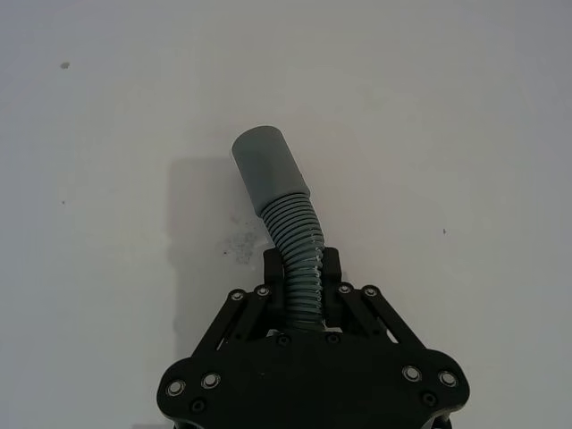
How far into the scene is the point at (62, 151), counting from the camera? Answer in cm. 19.2 cm
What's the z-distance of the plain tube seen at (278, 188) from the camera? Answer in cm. 17.1 cm
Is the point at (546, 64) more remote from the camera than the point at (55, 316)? Yep
